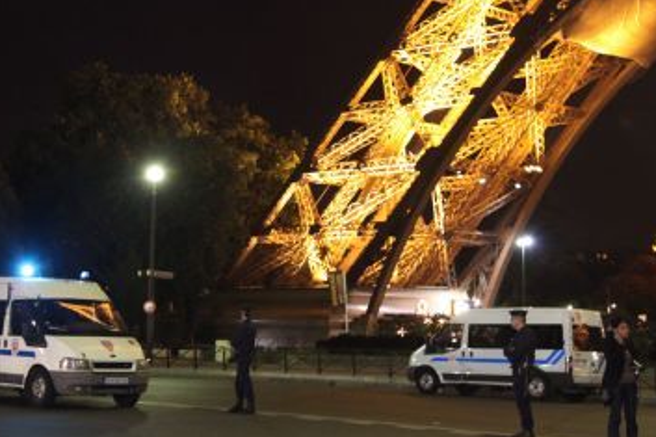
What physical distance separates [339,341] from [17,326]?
1910 centimetres

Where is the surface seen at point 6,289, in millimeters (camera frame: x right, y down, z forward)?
(-5509, 1217, 20935)

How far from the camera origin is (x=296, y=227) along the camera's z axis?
155ft

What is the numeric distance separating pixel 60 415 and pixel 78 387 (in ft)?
3.74

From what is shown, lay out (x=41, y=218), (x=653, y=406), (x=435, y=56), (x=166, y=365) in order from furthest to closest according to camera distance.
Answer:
1. (x=41, y=218)
2. (x=435, y=56)
3. (x=166, y=365)
4. (x=653, y=406)

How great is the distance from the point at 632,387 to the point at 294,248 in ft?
106

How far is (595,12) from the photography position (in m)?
41.9

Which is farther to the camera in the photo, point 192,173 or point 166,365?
point 192,173

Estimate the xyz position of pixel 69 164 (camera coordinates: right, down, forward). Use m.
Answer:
(-11.20, -2.33, 53.01)

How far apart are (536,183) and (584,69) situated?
14.8ft

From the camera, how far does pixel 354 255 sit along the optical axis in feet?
146

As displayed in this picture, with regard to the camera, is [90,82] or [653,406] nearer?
[653,406]

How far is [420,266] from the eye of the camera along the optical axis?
1810 inches

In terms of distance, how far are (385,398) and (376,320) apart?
17264mm

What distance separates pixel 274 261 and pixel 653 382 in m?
20.3

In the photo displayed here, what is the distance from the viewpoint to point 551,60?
150ft

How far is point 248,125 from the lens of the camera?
2319 inches

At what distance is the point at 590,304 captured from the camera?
68771 mm

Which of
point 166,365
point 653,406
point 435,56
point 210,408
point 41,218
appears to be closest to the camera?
point 210,408

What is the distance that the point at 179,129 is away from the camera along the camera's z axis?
53.7 meters

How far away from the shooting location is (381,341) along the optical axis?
37362 millimetres

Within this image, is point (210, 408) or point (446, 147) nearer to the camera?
point (210, 408)

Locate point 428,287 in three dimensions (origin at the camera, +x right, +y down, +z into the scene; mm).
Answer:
(3633, 2493, 45460)
